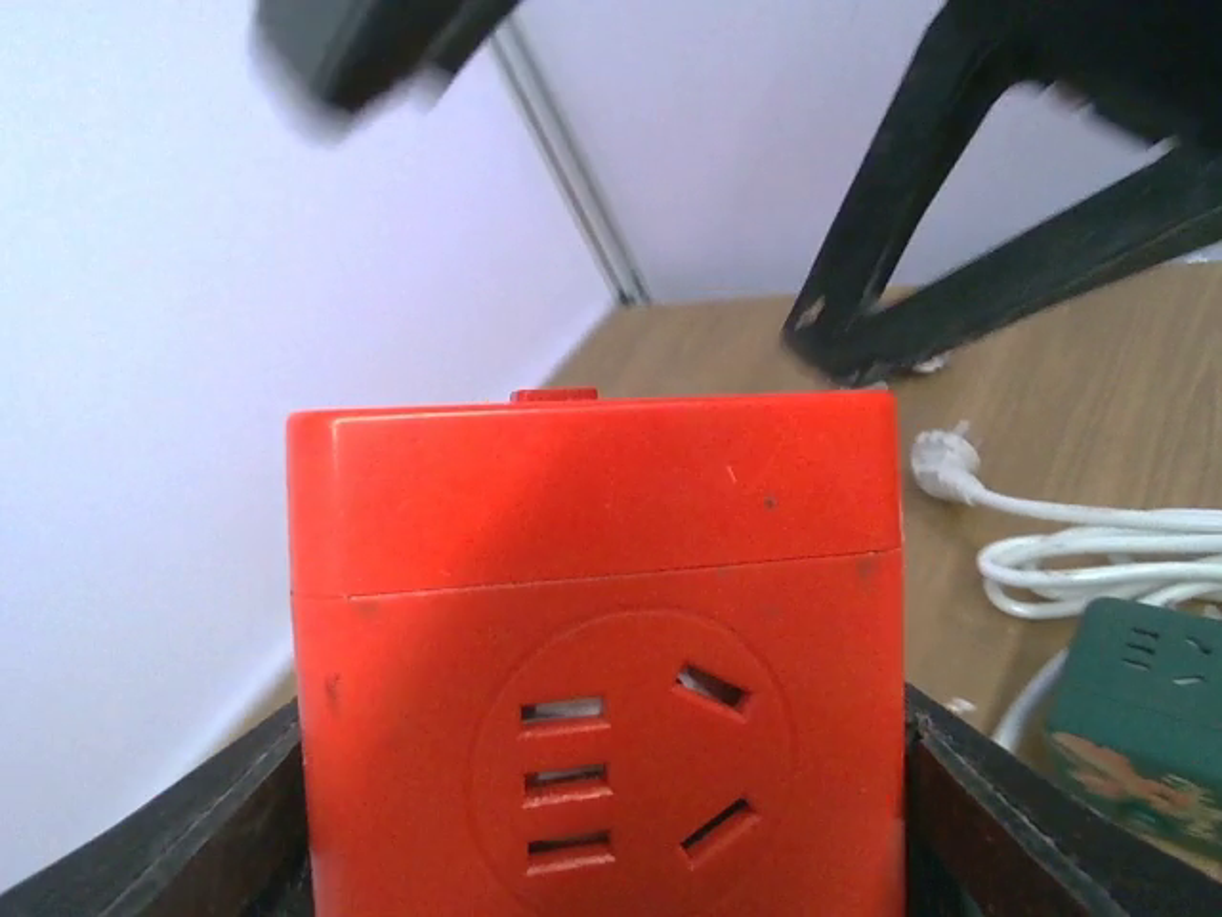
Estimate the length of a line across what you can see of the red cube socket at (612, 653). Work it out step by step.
Actual size ~ 5.4 cm
Edge pixels: (298, 653), (900, 653)
Size in the image = 900 - 298 = 602 px
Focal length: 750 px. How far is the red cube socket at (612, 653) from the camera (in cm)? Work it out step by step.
Distance = focal length * actual size / size in the image = 750 * 5.4 / 602 = 6.7 cm
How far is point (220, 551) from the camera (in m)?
0.549
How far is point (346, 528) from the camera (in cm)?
6.1
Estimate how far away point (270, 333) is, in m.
0.562
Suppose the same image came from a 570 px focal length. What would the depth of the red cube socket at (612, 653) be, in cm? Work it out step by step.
Distance = focal length * actual size / size in the image = 570 * 5.4 / 602 = 5.1 cm
